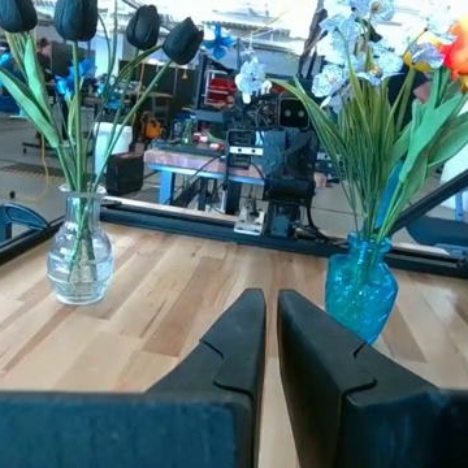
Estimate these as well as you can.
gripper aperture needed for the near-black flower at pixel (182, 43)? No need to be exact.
about 4 cm

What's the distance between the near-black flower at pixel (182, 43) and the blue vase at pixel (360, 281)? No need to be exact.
about 31 cm

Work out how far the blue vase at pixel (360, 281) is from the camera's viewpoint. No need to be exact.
about 41 cm

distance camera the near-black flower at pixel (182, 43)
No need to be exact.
about 46 cm

